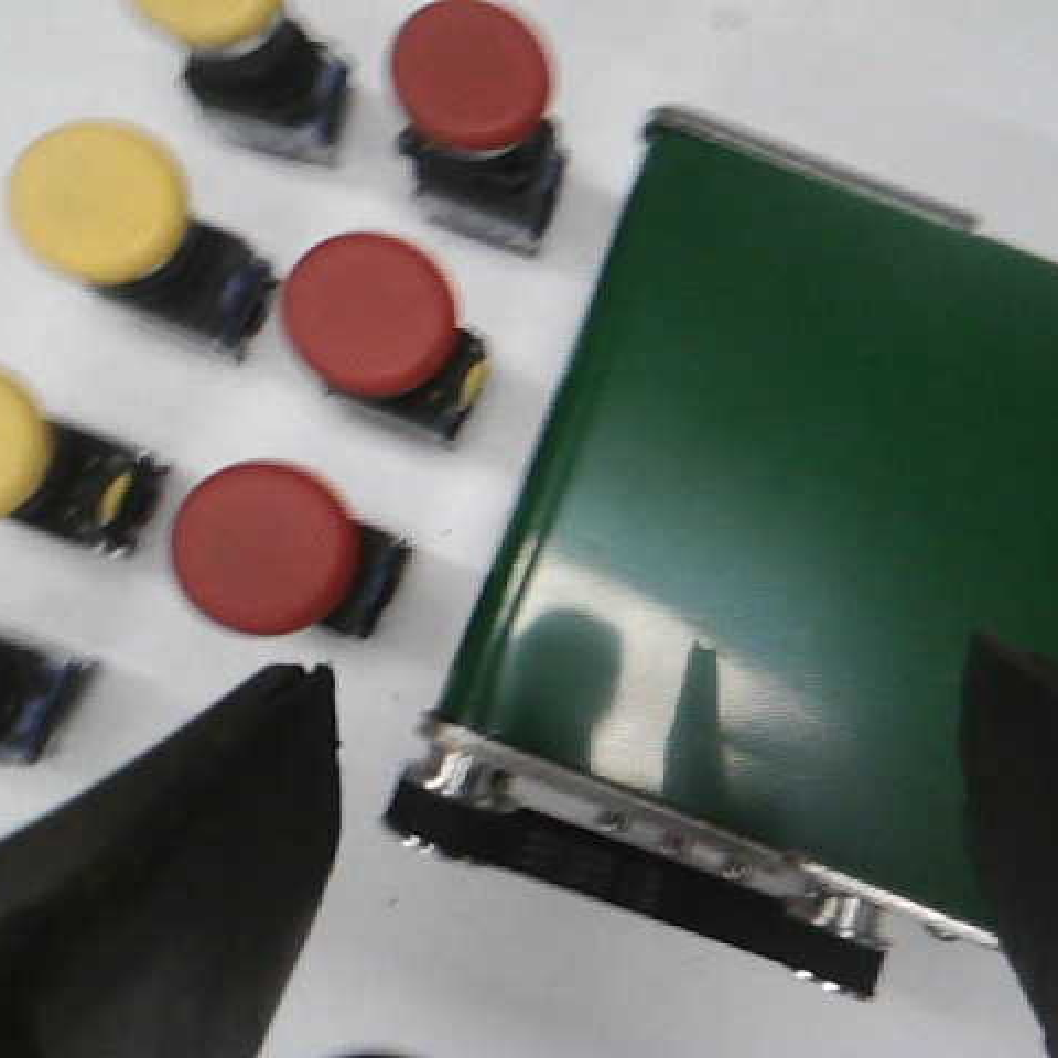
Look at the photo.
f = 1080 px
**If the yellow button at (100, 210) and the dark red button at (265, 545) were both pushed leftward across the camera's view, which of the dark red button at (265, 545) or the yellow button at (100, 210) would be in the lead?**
the yellow button

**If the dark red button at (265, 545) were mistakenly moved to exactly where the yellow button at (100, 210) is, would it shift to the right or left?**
left

